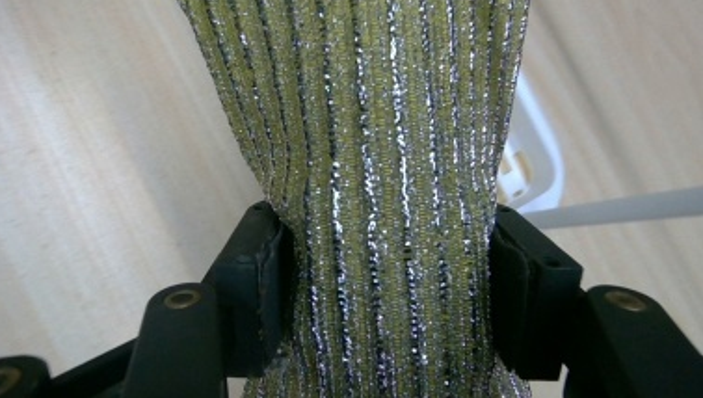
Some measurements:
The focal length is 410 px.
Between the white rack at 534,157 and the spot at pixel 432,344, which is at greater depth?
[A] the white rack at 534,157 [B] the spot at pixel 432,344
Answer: [A] the white rack at 534,157
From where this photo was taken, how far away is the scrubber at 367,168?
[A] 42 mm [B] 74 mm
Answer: [B] 74 mm
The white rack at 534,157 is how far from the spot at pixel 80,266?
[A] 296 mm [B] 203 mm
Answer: [B] 203 mm
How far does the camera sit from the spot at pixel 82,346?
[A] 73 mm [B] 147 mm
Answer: [B] 147 mm
